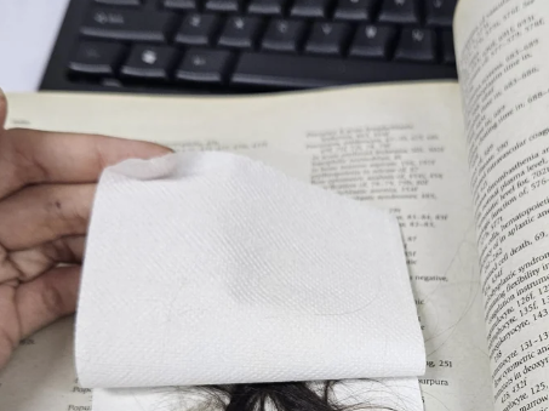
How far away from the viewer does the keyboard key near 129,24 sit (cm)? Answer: ~44.3 centimetres
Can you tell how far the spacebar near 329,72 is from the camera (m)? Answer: ~0.438 metres
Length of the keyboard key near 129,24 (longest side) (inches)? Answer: ~1.2 inches
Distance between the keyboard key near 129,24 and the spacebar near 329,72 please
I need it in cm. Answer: ~7.3 centimetres
